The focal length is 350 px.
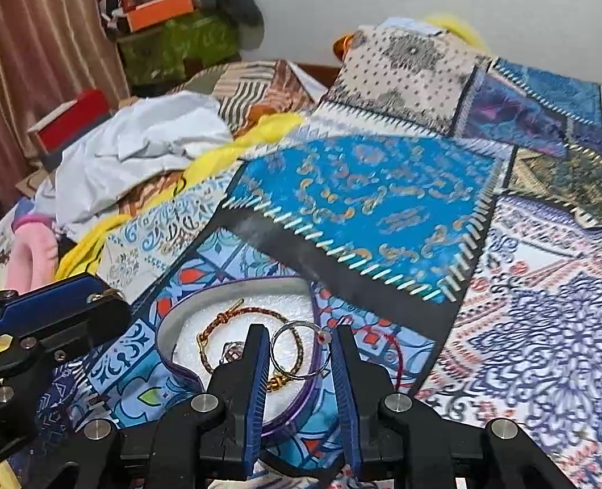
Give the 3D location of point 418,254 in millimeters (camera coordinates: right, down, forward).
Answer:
(91, 7, 261)

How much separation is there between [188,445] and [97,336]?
0.278 ft

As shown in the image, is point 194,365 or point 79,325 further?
point 194,365

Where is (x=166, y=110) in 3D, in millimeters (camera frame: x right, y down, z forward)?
(-352, -354, 827)

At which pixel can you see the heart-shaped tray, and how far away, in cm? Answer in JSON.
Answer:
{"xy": [180, 323], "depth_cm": 20.8}

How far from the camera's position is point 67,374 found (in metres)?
0.229

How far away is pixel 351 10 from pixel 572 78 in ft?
3.339

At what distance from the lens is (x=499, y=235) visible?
25.8 cm

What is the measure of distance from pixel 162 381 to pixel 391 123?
473 millimetres

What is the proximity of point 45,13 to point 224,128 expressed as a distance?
1.324 m

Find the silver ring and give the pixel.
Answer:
(297, 350)

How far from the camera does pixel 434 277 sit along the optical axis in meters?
0.246

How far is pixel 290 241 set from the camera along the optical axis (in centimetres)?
27.2

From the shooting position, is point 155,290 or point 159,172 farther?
point 159,172

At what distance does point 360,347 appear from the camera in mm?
213

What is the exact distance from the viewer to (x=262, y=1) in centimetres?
138.7

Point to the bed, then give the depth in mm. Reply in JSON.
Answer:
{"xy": [560, 329], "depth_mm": 158}

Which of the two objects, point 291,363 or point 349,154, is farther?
point 349,154

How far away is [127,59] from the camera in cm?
140.0

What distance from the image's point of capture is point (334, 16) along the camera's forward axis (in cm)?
130.6
